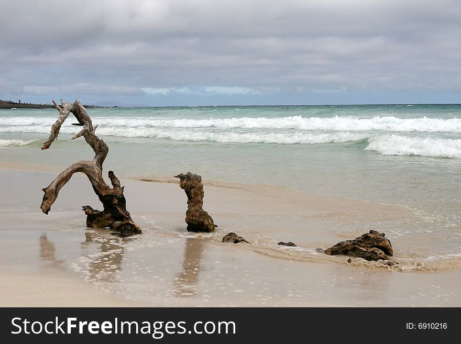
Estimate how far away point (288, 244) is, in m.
6.652
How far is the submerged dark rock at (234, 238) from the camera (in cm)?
678.1
